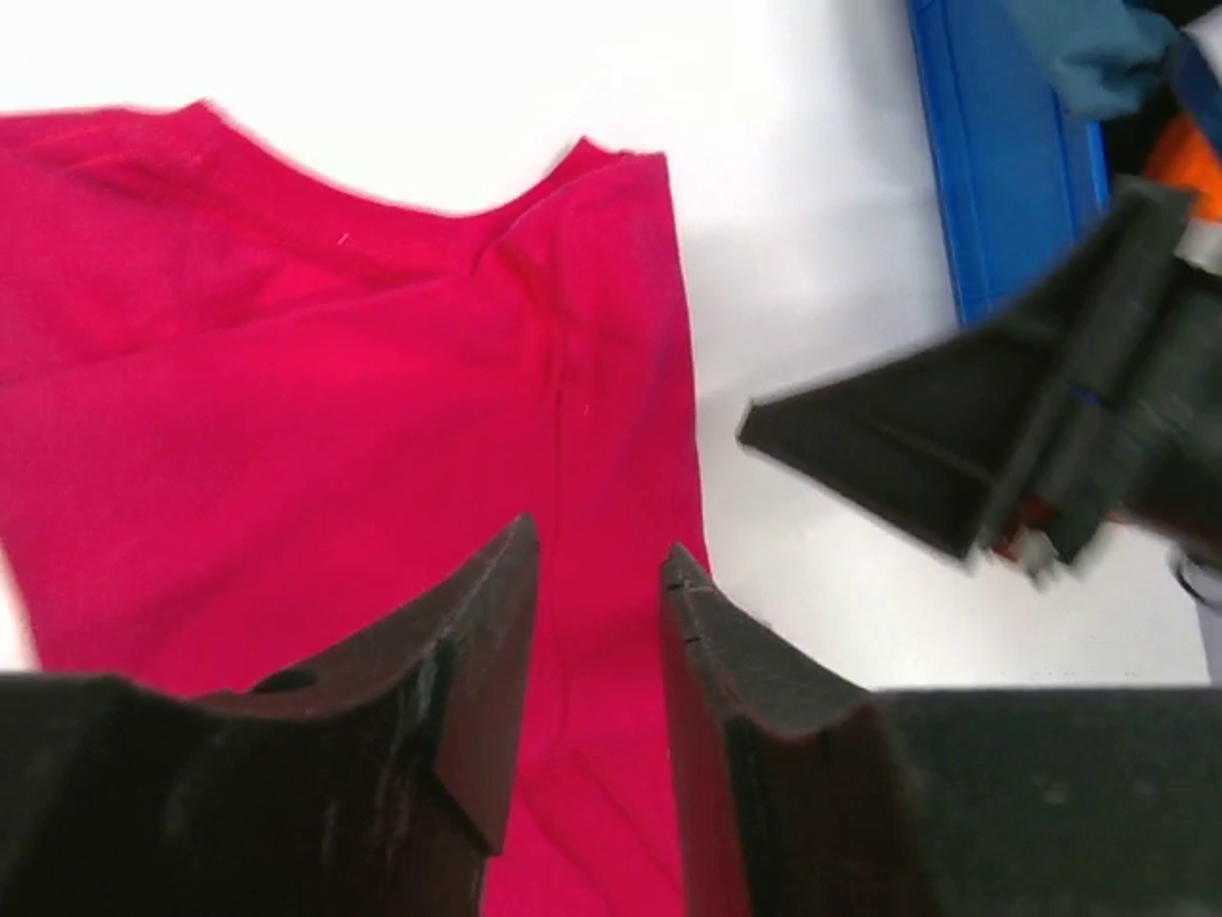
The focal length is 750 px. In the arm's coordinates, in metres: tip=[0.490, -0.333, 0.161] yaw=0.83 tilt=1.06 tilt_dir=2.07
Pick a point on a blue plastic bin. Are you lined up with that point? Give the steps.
Blue plastic bin: at (1020, 167)
Where the gripper would land, going straight down: (420, 553)
Offset right in the image ≈ 0.289 m
Offset up in the image ≈ 0.192 m
Image right, in the arm's axes = (cos(yaw), sin(yaw)) = (cos(0.83), sin(0.83)) = (0.675, 0.738)
Image up, in the arm's axes = (-sin(yaw), cos(yaw)) = (-0.738, 0.675)
Move = offset right × image right + offset up × image up = 0.289 × (0.675, 0.738) + 0.192 × (-0.738, 0.675) = (0.053, 0.343) m
Goal = tip + move = (0.490, -0.333) + (0.053, 0.343) = (0.543, 0.010) m
Length of the move = √(0.053² + 0.343²) = 0.347 m
Lined up (within 0.02 m)? 0.347 ≥ 0.02, so no
